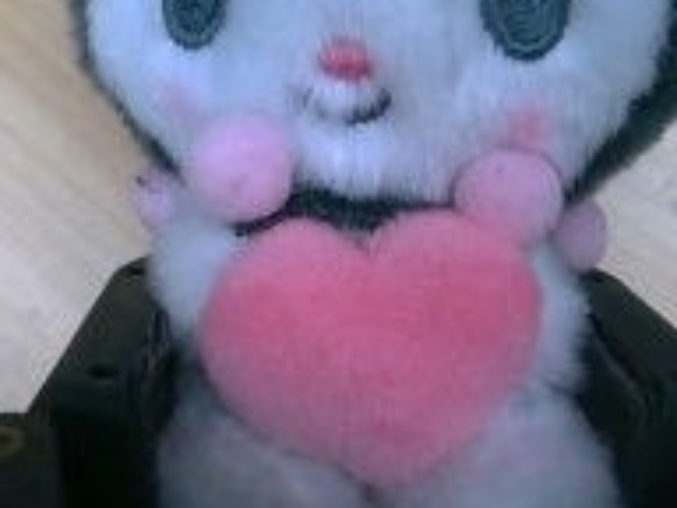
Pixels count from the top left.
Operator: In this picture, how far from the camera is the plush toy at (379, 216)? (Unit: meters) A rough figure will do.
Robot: 0.07
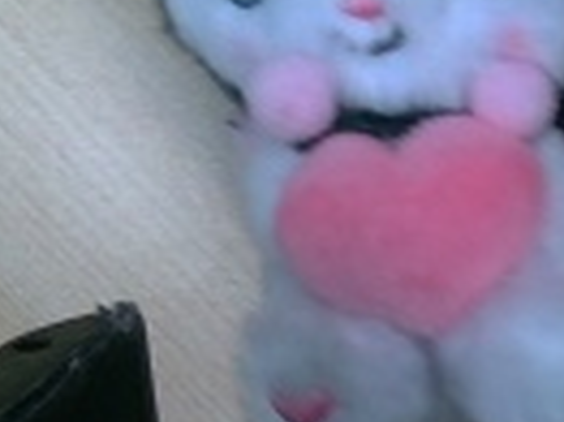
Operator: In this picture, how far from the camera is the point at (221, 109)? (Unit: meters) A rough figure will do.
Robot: 0.17
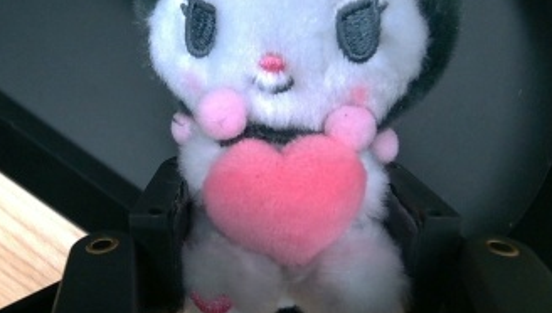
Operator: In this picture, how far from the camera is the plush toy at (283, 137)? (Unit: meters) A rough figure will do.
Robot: 0.07
